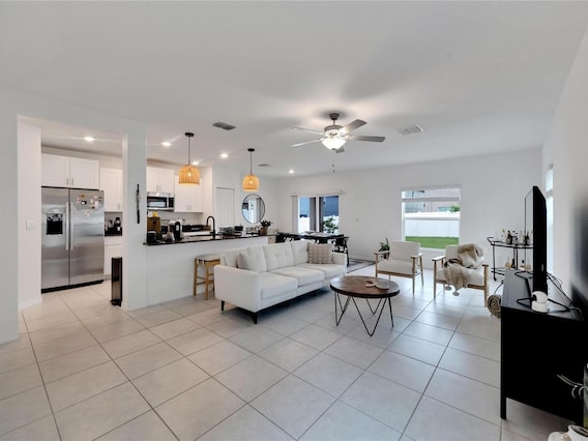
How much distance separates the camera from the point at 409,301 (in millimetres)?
4119

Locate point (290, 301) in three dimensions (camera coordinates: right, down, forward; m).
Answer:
(-0.05, 1.23, 4.14)

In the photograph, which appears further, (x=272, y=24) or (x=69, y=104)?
(x=69, y=104)

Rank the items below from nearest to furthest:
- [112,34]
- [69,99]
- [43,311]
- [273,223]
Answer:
[112,34] < [69,99] < [43,311] < [273,223]

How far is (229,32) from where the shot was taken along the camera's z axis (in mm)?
1989

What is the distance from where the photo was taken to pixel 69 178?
489 cm

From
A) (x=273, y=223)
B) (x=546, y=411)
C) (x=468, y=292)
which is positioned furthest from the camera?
(x=273, y=223)

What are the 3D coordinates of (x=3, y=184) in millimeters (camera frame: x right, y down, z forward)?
(-3024, -372, 2874)

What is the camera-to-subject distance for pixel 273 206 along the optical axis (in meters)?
9.73

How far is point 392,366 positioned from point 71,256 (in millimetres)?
5388

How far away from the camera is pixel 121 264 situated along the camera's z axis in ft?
13.3

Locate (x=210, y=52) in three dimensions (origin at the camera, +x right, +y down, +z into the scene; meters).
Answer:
(-0.67, -1.36, 2.22)

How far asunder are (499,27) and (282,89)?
1821 mm

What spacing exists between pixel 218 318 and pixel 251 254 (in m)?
0.93

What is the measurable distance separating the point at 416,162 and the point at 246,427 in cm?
636

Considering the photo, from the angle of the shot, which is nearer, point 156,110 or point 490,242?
point 156,110

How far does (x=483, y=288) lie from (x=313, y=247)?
2628mm

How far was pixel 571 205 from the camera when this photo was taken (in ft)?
8.22

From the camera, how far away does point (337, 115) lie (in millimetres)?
3463

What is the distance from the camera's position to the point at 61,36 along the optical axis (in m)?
2.06

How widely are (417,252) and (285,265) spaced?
2346 mm

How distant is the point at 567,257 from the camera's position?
2.70 meters

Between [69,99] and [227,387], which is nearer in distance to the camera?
[227,387]
